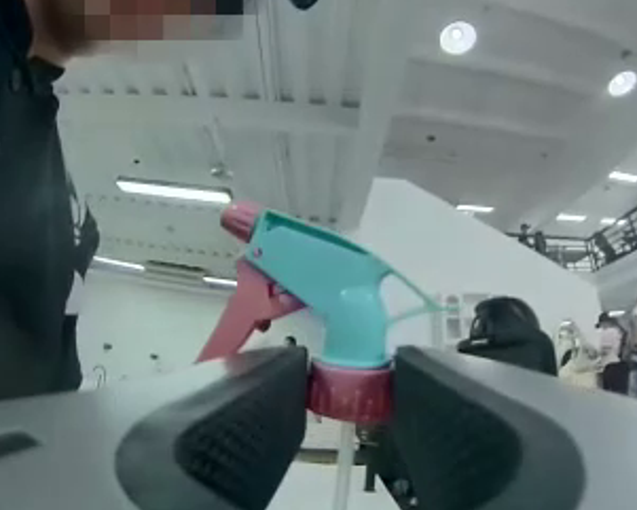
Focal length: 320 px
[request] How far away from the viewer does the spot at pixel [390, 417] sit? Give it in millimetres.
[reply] The depth is 114 millimetres.
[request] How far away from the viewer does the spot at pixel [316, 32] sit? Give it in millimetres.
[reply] The depth is 1551 millimetres.
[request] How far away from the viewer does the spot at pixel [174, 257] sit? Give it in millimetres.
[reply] The depth is 5907 millimetres.
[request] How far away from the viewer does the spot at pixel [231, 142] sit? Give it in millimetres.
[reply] The depth is 2626 millimetres.
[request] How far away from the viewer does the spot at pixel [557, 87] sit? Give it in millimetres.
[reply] The depth is 3950 millimetres.
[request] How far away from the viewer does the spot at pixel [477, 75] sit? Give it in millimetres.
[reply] The depth is 4028 millimetres.
